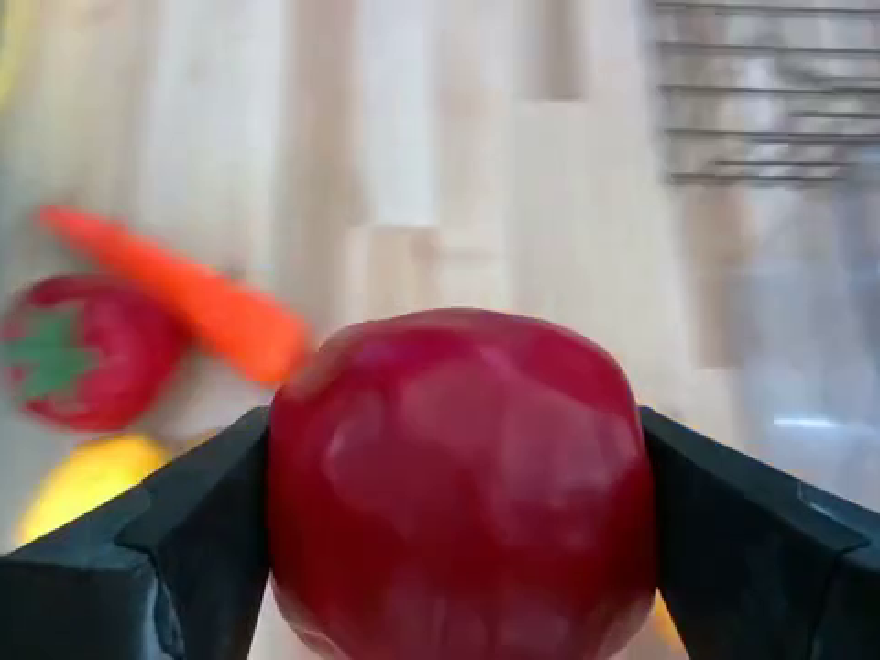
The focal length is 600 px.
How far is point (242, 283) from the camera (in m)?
0.29
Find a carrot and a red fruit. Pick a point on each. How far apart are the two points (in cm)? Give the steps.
Carrot: at (252, 330), depth ≈ 26.1 cm
Red fruit: at (459, 497), depth ≈ 7.9 cm
Gap in the image plane ≈ 7.6 cm
Depth gap = 26.1 - 7.9 = 18.2 cm
Total distance = √(gap in the image plane² + depth gap²) = √(7.6² + 18.2²) = 19.7 cm
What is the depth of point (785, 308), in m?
0.32
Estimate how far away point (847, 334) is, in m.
0.32
